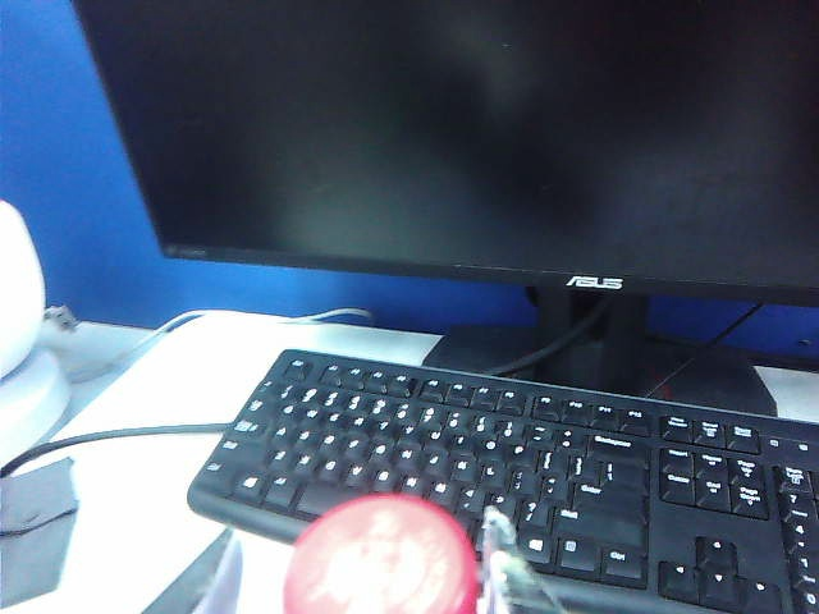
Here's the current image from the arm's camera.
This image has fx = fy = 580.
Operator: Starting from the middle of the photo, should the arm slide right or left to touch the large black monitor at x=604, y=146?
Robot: right
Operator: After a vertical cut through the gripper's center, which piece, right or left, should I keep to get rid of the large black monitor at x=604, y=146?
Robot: left
